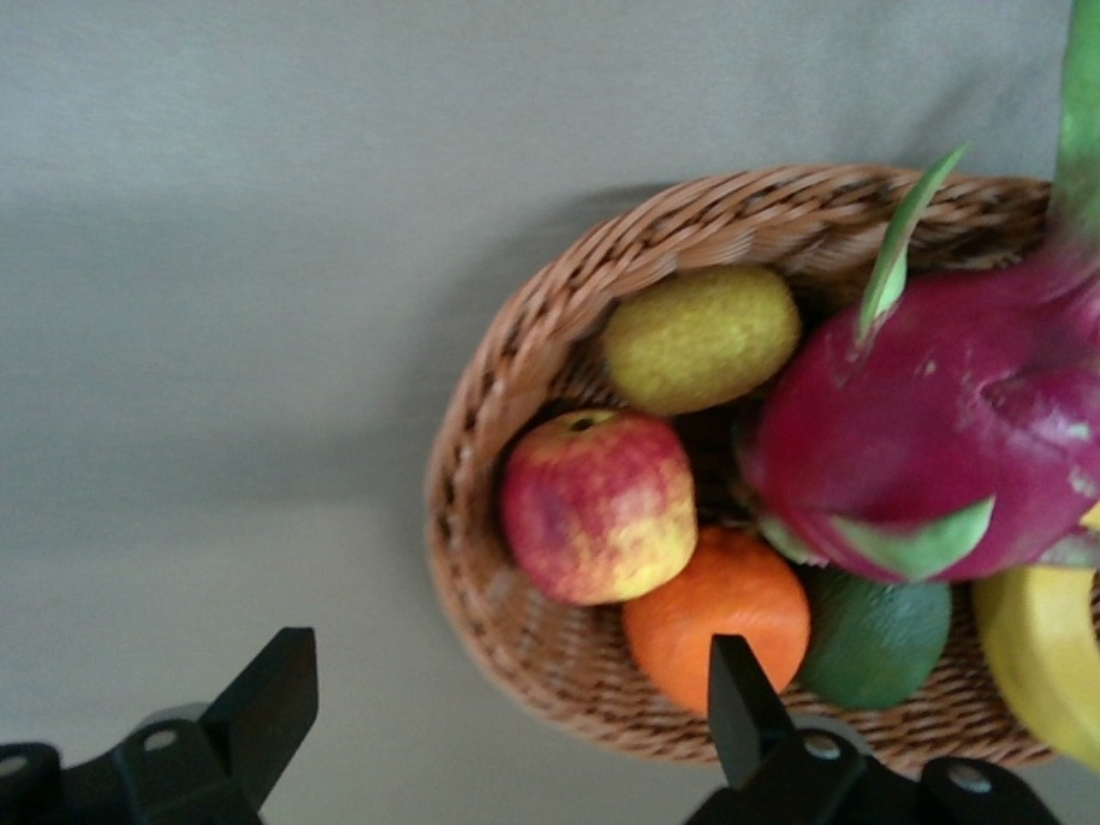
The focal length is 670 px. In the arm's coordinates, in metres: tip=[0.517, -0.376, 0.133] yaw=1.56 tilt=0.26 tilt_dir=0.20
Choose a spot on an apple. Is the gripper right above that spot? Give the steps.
Apple: at (597, 485)
Spot straight below the gripper: (514, 532)
Offset right in the picture ≈ 0.028 m
Offset up in the picture ≈ 0.021 m
Picture right, in the arm's axes = (cos(yaw), sin(yaw)) = (cos(1.56), sin(1.56)) = (0.011, 1.000)
Picture up, in the arm's axes = (-sin(yaw), cos(yaw)) = (-1.000, 0.011)
Move = offset right · picture right + offset up · picture up = 0.028 · (0.011, 1.000) + 0.021 · (-1.000, 0.011) = (-0.021, 0.028) m
New position = tip + move = (0.517, -0.376) + (-0.021, 0.028) = (0.496, -0.348) m
Distance to move = √((-0.021)² + 0.028²) = 0.035 m
Lined up (within 0.02 m)? 0.035 ≥ 0.02, so no
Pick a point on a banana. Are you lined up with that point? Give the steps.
Banana: at (1033, 611)
Spot straight below the gripper: (514, 532)
Offset right in the picture ≈ 0.183 m
Offset up in the picture ≈ -0.032 m
Picture right, in the arm's axes = (cos(yaw), sin(yaw)) = (cos(1.56), sin(1.56)) = (0.011, 1.000)
Picture up, in the arm's axes = (-sin(yaw), cos(yaw)) = (-1.000, 0.011)
Move = offset right · picture right + offset up · picture up = 0.183 · (0.011, 1.000) + (-0.032) · (-1.000, 0.011) = (0.034, 0.183) m
New position = tip + move = (0.517, -0.376) + (0.034, 0.183) = (0.551, -0.193) m
Distance to move = √(0.034² + 0.183²) = 0.186 m
Lined up (within 0.02 m)? 0.186 ≥ 0.02, so no
